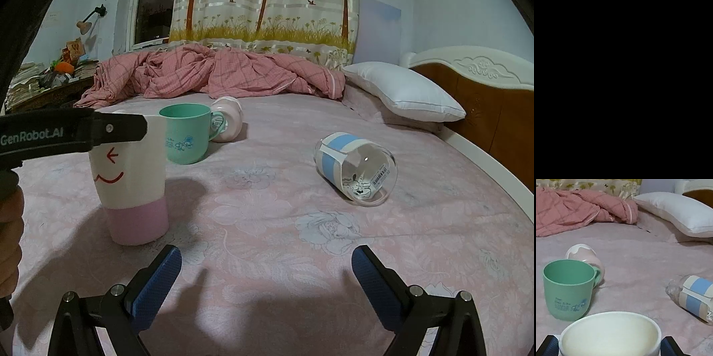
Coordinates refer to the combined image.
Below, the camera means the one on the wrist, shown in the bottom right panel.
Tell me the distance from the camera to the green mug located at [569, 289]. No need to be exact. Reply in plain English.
The depth at the green mug located at [569, 289] is 0.23 m.
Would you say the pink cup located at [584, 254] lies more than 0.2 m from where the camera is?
Yes
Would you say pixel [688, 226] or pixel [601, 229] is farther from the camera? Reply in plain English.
Of the pair pixel [688, 226] and pixel [601, 229], the one farther out is pixel [601, 229].
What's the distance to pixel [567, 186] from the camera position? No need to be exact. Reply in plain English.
The distance between the lens and pixel [567, 186] is 1.05 m.
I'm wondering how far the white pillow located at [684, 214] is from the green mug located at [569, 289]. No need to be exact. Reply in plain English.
The straight-line distance between the green mug located at [569, 289] and the white pillow located at [684, 214] is 0.74 m.
